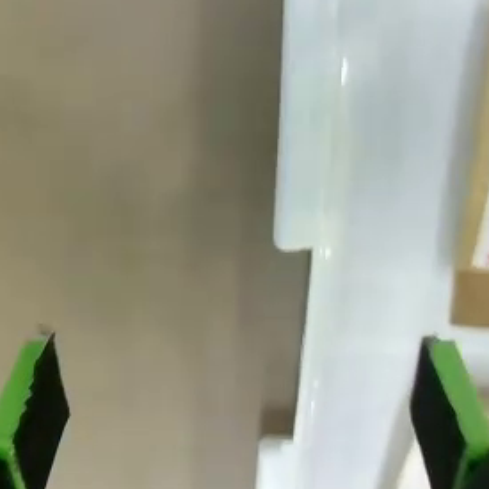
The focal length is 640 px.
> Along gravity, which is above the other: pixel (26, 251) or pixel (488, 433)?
Pixel (488, 433).
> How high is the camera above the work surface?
24.6 centimetres.
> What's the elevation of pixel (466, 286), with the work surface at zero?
1.6 centimetres.
